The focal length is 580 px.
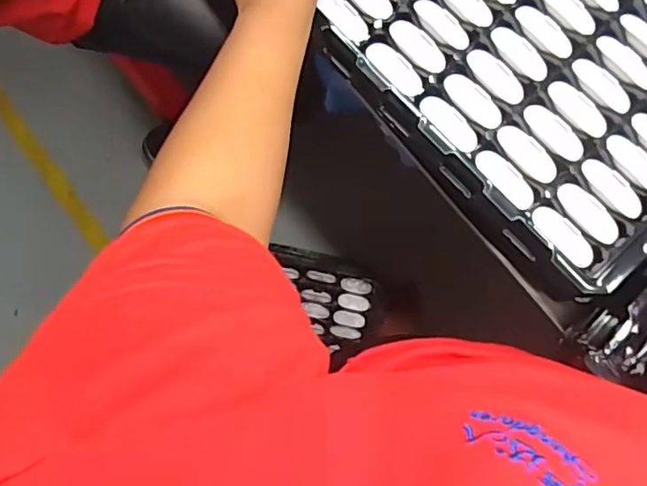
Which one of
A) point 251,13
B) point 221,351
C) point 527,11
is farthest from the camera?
point 527,11

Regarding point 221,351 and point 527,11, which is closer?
point 221,351

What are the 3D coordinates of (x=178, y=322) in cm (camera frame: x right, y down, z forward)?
(-4.9, 2.5, 20.9)

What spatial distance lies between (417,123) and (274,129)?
155mm

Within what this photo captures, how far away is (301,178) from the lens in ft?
4.015

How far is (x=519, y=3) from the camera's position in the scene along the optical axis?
51.0 centimetres

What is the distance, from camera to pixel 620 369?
47.4 cm

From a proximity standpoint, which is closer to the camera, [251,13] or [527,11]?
[251,13]

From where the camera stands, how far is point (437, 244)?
3.936ft

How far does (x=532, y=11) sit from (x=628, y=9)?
8.7 centimetres

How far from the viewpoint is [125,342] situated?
0.190m

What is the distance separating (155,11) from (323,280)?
0.580 meters

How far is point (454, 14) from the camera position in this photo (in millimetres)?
520

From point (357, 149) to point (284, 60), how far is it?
0.763 m

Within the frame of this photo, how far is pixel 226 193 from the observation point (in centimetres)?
36.2

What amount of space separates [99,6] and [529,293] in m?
0.686

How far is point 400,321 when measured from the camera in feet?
4.219

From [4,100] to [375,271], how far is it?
1.030 m

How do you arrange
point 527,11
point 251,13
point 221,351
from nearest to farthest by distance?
1. point 221,351
2. point 251,13
3. point 527,11

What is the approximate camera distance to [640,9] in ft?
1.618

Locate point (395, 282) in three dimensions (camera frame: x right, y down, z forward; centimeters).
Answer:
(15.9, 7.5, 126.4)

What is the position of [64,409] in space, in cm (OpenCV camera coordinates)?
(-6.4, 4.0, 15.6)
